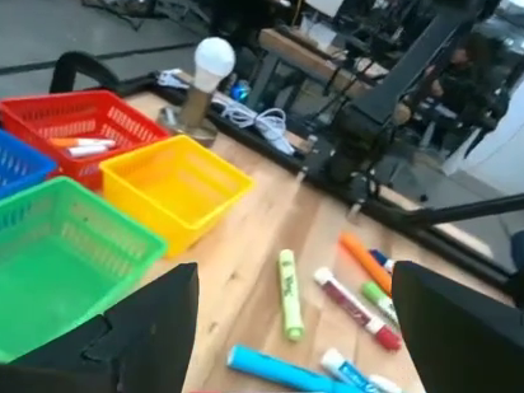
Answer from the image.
### How far in front of the end effector tip, along its axis, is the red marker at 333,289? Give it in mm.
319 millimeters

### Left of the end effector or right of it, where's the red marker at 333,289?
right

